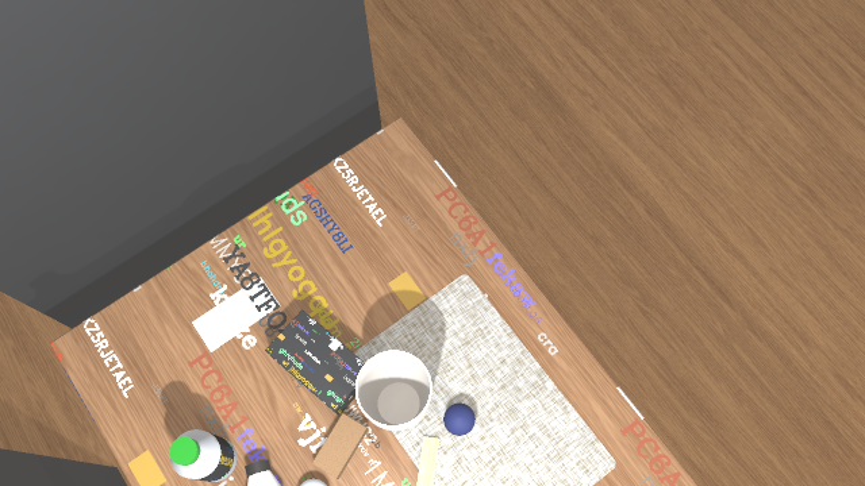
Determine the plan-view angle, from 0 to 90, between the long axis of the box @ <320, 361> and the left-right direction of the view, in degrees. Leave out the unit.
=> 40
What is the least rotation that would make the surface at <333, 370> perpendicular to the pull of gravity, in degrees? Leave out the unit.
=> 0
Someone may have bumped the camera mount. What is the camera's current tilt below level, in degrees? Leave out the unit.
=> 71
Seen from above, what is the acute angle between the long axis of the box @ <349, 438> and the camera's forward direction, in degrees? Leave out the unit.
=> 31
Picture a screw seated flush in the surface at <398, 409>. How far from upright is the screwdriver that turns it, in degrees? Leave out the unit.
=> 0
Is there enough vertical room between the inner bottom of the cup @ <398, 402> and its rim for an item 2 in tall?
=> Yes.
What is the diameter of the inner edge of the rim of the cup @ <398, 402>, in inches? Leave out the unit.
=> 3
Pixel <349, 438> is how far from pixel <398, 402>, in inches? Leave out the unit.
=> 3
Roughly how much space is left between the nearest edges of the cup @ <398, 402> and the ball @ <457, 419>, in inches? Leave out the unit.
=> 1
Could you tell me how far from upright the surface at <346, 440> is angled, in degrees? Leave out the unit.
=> 89
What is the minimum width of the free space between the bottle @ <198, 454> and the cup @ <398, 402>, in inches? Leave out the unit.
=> 7
